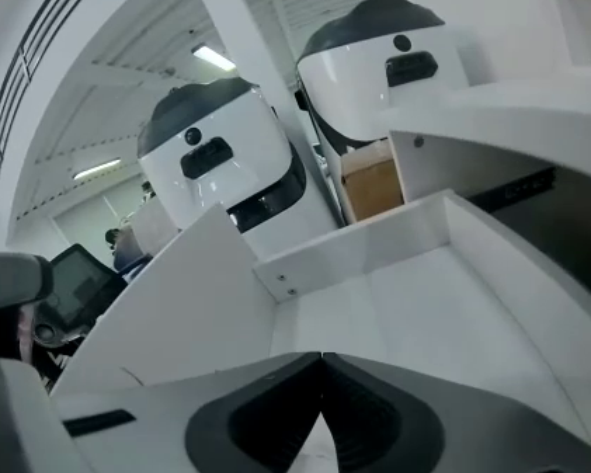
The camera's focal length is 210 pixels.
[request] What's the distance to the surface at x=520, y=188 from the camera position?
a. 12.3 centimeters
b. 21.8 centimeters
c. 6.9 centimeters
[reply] b
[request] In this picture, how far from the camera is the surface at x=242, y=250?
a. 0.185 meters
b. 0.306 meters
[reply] b
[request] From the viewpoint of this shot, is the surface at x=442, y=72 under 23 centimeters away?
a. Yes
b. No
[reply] b
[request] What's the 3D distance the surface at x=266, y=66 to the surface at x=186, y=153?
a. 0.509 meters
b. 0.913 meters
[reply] b
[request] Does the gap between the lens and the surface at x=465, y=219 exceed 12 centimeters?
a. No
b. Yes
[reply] b
